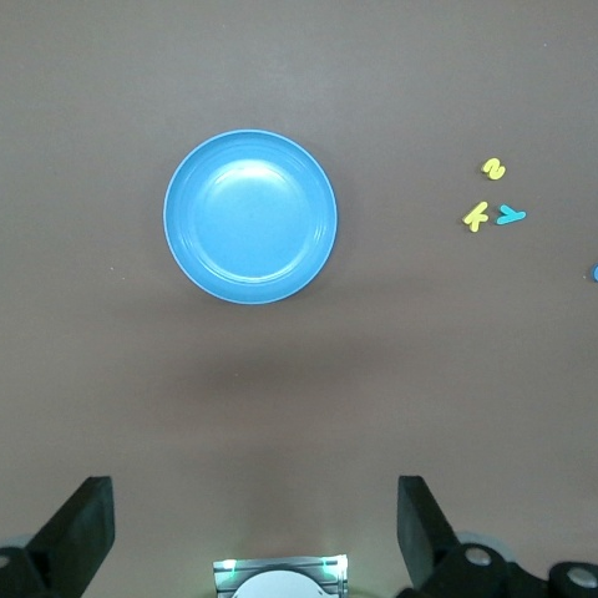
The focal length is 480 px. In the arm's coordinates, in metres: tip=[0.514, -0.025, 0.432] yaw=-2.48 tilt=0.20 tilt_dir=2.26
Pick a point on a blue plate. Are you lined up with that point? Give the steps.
Blue plate: pixel (252, 217)
Where the gripper would land: (276, 255)
Error right in the picture ≈ -0.027 m
Error up in the picture ≈ 0.045 m
Picture right, in the arm's axes = (cos(yaw), sin(yaw)) = (cos(-2.48), sin(-2.48)) = (-0.789, -0.614)
Picture up, in the arm's axes = (-sin(yaw), cos(yaw)) = (0.614, -0.789)
Move = error right × picture right + error up × picture up = -0.027 × (-0.789, -0.614) + 0.045 × (0.614, -0.789) = (0.049, -0.019) m
New position = tip + move = (0.514, -0.025) + (0.049, -0.019) = (0.563, -0.044) m
Distance to move = √(0.049² + (-0.019)²) = 0.053 m
Lined up (within 0.02 m)? 0.053 ≥ 0.02, so no
